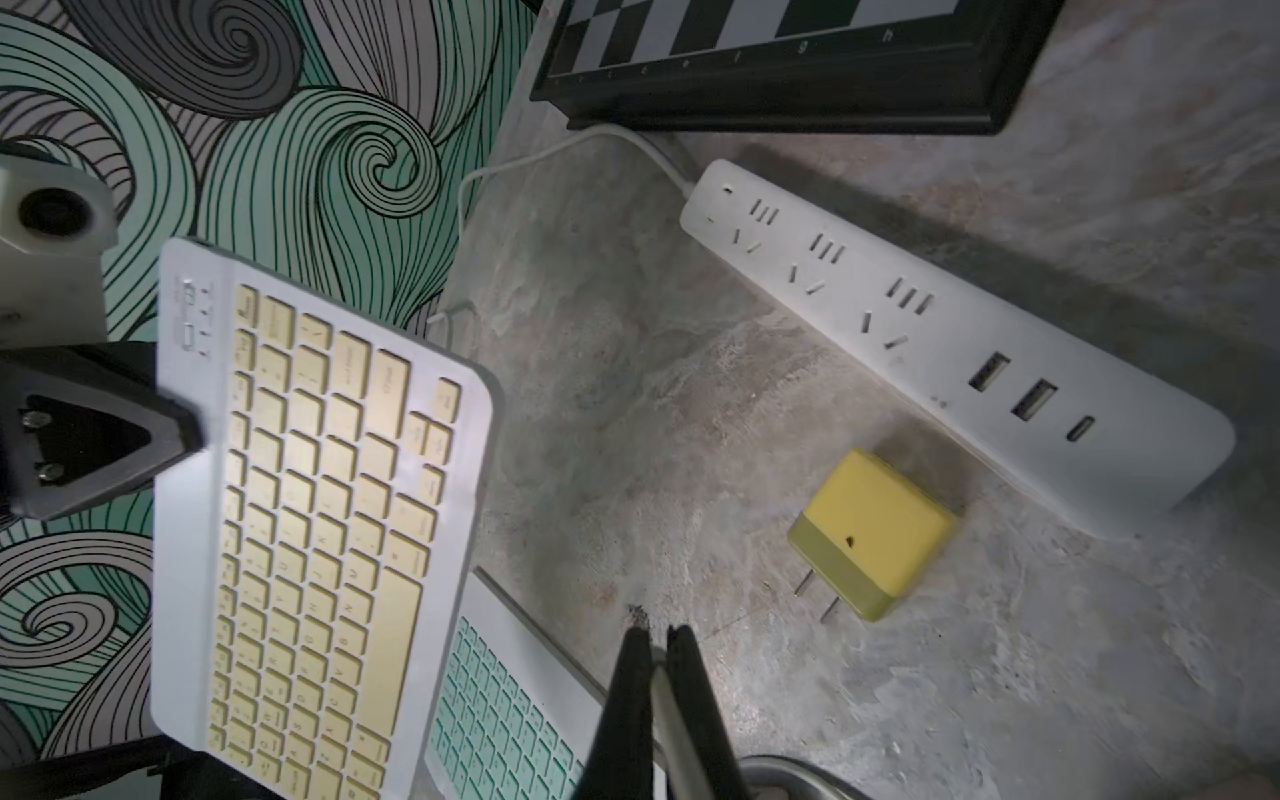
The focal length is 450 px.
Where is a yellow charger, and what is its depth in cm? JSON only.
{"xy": [873, 529], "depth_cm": 15.9}
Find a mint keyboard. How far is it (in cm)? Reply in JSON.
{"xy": [504, 754], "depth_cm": 30.9}
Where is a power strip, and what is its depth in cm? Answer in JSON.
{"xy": [1104, 443], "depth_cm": 12.4}
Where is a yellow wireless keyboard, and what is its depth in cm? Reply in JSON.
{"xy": [317, 518], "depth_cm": 18.7}
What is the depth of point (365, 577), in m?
0.189
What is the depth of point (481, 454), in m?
0.165
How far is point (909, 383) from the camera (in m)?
0.158
